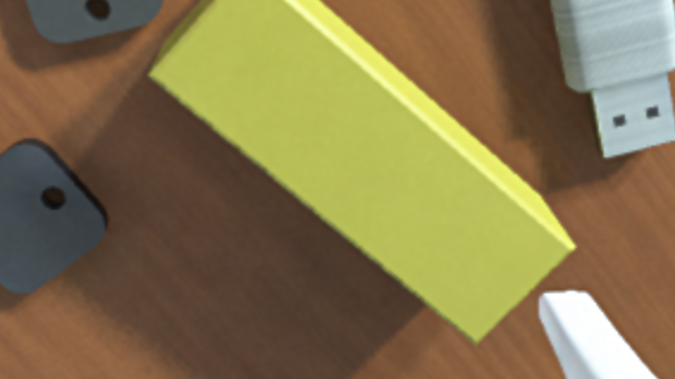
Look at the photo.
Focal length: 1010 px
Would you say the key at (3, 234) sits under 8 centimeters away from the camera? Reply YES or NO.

NO.

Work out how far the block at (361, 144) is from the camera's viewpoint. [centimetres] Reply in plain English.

Roughly 14.1 centimeters.

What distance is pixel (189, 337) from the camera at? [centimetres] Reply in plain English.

17.4 centimeters, roughly.

